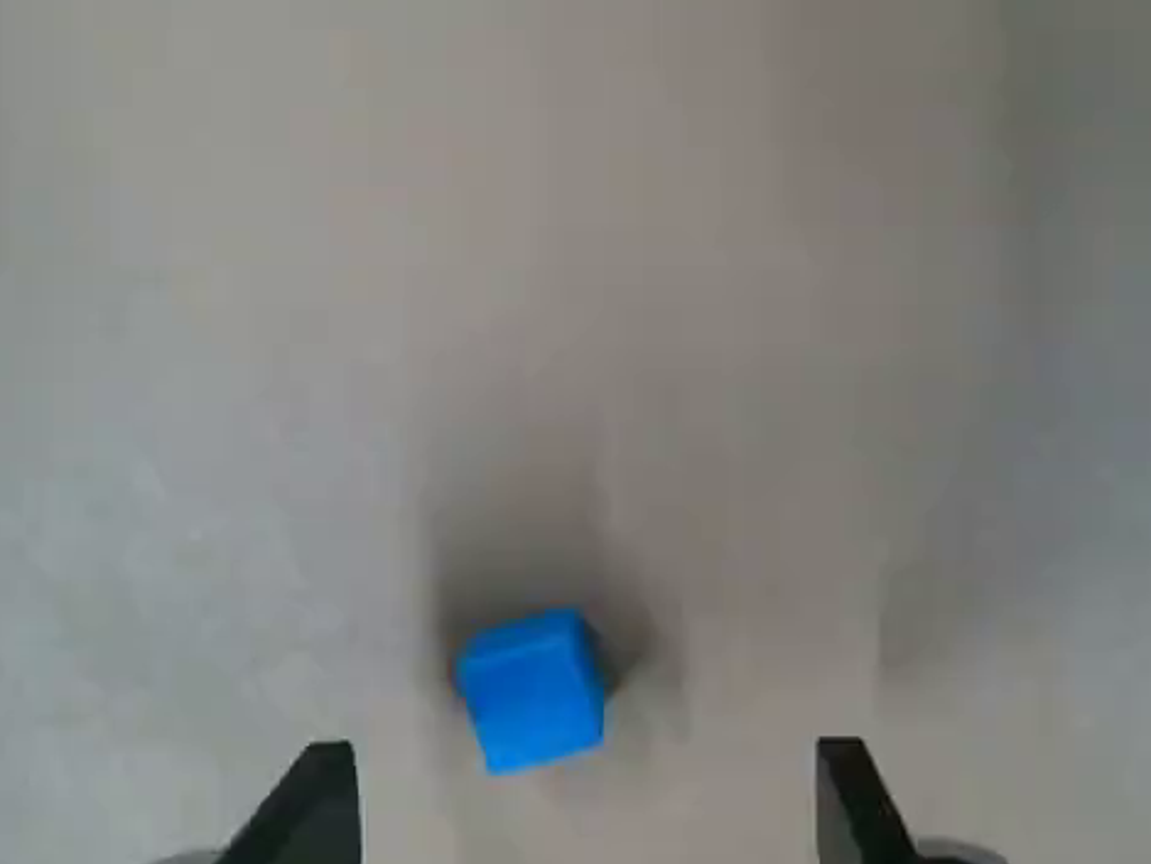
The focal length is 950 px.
the blue cube at (531, 686) width, estimated: 23 mm
